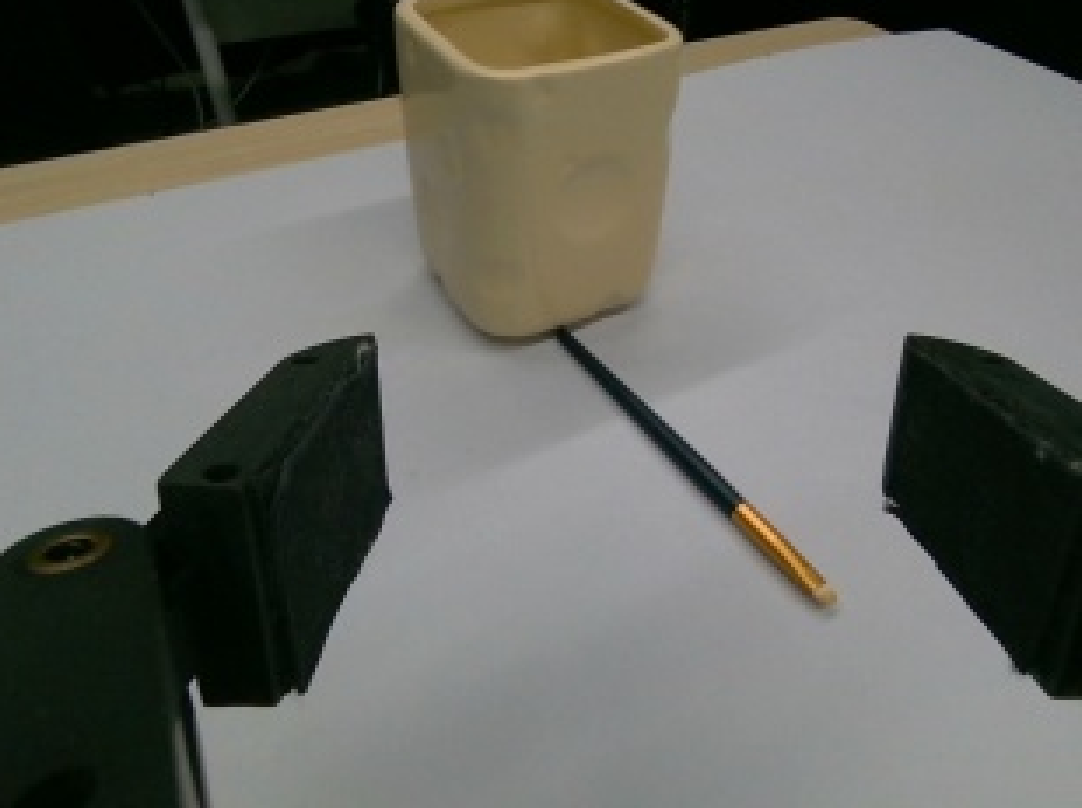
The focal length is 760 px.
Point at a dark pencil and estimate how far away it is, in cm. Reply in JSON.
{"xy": [681, 452], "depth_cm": 26.6}
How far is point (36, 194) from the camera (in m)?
0.41
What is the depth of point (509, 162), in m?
0.25
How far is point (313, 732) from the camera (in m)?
0.20
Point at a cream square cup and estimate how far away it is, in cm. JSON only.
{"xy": [583, 127], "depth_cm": 24.8}
